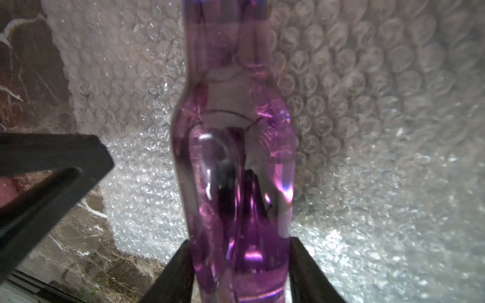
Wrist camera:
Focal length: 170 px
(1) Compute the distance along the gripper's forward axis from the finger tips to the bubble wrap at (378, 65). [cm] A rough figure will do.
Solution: 2 centimetres
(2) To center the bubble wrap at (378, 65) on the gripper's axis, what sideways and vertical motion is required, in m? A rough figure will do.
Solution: right by 0.06 metres / up by 0.09 metres
